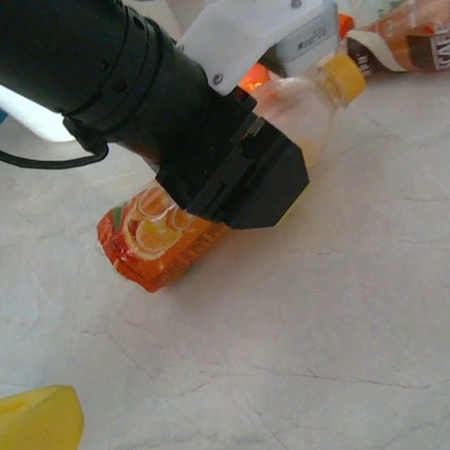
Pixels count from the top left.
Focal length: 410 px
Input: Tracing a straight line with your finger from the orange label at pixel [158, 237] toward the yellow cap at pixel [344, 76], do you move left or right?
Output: right
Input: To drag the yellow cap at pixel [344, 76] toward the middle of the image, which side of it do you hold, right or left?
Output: left
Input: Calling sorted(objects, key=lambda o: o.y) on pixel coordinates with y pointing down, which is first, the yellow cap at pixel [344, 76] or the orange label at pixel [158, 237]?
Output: the yellow cap
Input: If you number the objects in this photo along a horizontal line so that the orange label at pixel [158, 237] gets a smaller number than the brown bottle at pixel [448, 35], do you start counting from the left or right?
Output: left
